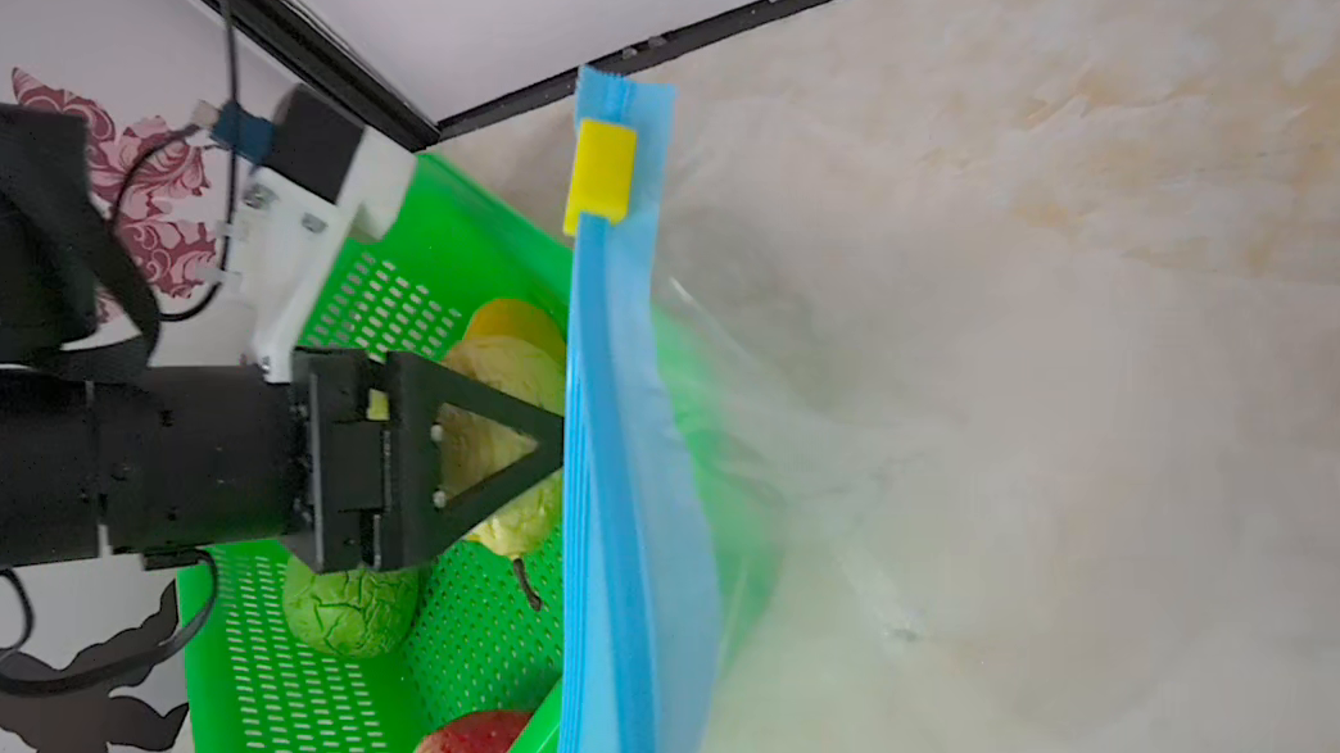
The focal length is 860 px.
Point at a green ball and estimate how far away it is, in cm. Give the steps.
Pixel: (353, 613)
Endpoints: (283, 604), (414, 615)
Size in the image = sqrt((414 - 283)^2 + (615 - 604)^2) = 131 px
True size: about 6.6 cm
Depth = focal length * true size / size in the image = 860 * 6.6 / 131 = 43.3 cm
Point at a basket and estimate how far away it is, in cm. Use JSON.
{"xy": [311, 725], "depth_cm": 41.6}
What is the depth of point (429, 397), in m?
0.281
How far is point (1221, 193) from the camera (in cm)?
27.4
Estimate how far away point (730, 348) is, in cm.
39.8
